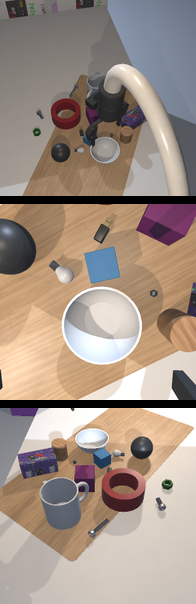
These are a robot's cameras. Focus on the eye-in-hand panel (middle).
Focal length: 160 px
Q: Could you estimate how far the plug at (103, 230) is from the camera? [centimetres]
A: Approximately 22.0 centimetres.
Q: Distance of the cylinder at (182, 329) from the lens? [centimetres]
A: The camera is 18.7 centimetres from the cylinder at (182, 329).
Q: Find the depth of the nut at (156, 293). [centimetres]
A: The depth is 23.4 centimetres.
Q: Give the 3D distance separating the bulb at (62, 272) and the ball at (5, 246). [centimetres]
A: Somewhere around 7.0 centimetres.
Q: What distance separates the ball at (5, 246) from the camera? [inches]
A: Maybe 7.1 inches.
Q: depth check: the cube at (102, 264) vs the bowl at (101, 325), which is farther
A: The bowl, I'd say.
